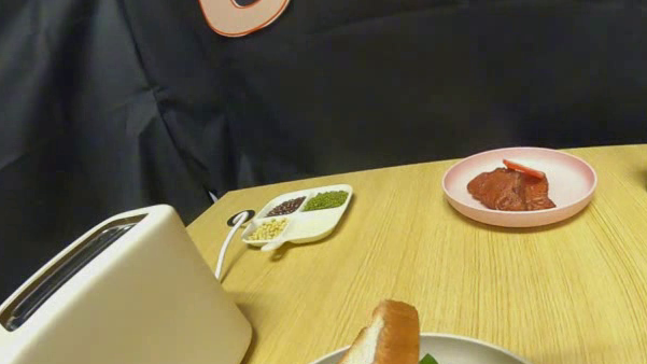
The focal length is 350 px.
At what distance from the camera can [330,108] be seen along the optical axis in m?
0.814

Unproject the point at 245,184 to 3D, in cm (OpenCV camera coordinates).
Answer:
(-24.9, 0.5, 110.0)

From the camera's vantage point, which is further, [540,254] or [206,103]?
[206,103]

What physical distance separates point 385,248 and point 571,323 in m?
0.235

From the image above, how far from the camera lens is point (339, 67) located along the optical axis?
0.748 metres

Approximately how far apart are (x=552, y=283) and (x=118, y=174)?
1.001 metres

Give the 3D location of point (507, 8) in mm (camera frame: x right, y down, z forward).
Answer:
(321, -395, 524)

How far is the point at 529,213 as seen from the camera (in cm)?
34.0

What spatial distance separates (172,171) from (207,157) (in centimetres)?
11.8

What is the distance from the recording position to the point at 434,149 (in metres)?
0.744

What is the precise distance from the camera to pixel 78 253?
9.92 inches

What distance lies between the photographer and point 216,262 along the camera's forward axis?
48.9cm

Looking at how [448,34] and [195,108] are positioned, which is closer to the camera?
[448,34]

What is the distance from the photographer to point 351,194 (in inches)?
21.89

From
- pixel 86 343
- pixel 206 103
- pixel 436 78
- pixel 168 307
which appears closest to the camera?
pixel 86 343

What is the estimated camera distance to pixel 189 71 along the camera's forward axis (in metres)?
0.942

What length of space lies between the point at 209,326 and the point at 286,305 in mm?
115
